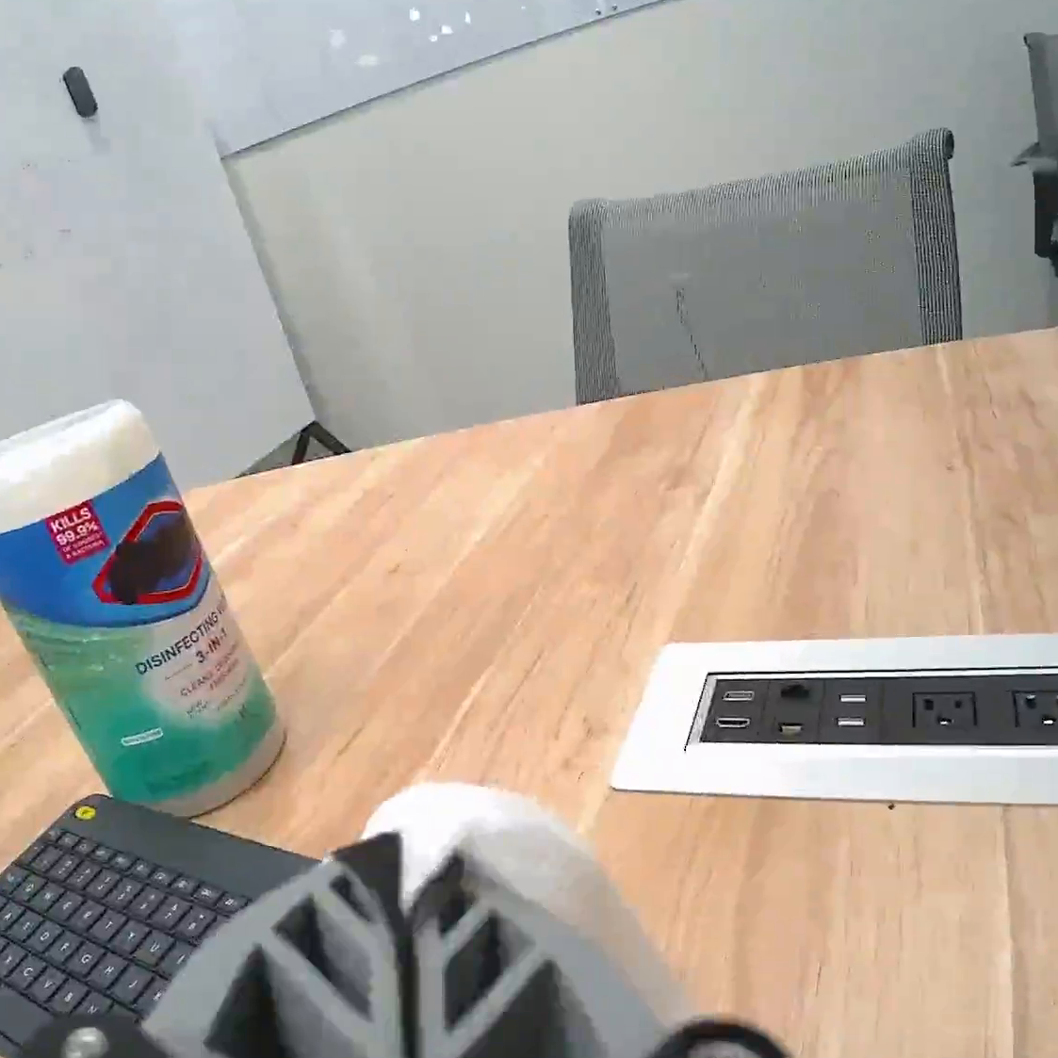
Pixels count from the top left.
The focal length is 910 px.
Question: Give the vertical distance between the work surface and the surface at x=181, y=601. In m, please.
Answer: 0.118 meters

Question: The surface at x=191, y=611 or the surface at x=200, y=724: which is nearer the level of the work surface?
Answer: The surface at x=200, y=724

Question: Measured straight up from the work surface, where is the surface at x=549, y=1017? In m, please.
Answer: 0.202 meters

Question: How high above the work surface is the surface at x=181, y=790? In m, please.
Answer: 0.024 meters

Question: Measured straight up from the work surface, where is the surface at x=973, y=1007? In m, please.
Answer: 0.000 meters

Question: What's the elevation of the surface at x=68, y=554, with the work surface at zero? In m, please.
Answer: 0.167 meters

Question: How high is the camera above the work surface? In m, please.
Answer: 0.277 meters

